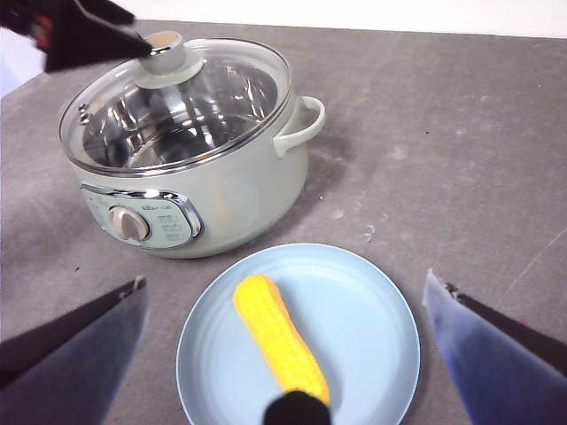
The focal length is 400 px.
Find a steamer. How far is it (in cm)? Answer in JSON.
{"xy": [221, 200], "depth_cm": 35.7}
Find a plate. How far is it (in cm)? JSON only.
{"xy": [371, 319], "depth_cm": 35.7}
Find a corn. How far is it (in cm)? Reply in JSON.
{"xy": [279, 337], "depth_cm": 32.8}
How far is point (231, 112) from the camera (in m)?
0.50
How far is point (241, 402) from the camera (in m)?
0.08
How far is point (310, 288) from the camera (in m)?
0.39
